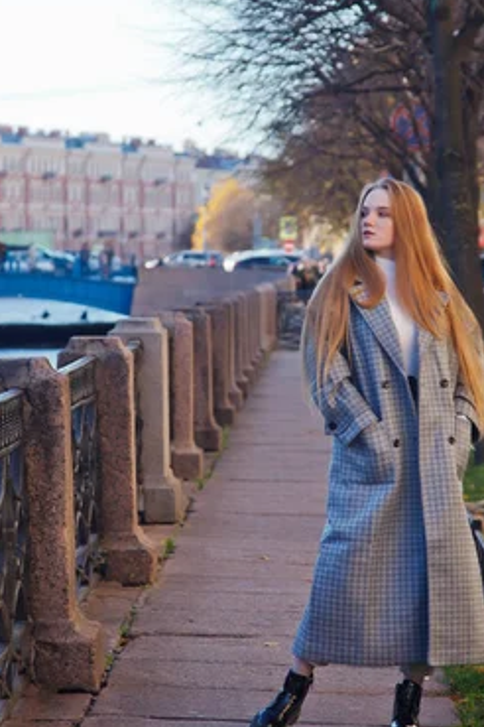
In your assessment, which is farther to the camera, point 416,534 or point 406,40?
point 406,40

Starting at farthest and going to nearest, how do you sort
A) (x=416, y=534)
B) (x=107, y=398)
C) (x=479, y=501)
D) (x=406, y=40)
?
1. (x=406, y=40)
2. (x=479, y=501)
3. (x=107, y=398)
4. (x=416, y=534)

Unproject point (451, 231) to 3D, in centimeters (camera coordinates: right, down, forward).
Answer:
(179, -112, 1610)

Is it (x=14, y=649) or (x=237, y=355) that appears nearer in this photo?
(x=14, y=649)

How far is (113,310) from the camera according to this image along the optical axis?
70870 mm

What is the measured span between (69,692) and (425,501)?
163 centimetres

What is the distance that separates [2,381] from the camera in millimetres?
6255

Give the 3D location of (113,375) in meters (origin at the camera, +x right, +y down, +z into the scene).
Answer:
(-0.56, 0.05, 8.31)

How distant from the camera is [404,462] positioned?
18.2 feet

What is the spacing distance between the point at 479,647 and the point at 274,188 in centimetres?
3455

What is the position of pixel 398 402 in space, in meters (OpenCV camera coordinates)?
(0.46, 0.12, 5.57)

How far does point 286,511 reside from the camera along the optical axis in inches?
463

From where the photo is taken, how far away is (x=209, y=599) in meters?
8.40

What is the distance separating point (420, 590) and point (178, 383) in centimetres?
697

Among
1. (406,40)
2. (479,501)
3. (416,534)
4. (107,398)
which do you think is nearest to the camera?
(416,534)

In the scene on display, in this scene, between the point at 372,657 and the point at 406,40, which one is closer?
the point at 372,657

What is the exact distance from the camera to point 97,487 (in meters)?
8.35

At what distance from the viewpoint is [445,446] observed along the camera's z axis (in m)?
5.53

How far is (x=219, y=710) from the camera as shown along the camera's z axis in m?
6.29

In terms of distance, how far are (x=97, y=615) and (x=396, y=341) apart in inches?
109

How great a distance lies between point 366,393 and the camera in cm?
560

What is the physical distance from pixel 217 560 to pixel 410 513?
409cm

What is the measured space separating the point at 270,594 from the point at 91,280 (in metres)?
61.8
